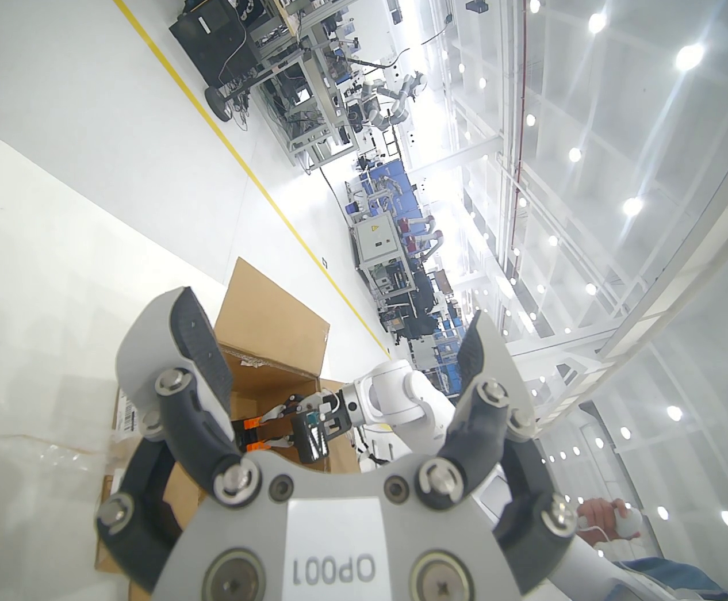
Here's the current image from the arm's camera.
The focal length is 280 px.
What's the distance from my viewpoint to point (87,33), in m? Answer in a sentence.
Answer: Seen from the camera, point (87,33) lies at a depth of 0.99m.
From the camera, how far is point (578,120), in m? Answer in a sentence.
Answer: From where the picture was taken, point (578,120) is about 3.68m away.
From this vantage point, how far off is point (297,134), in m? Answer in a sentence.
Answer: The image puts point (297,134) at a depth of 3.56m.
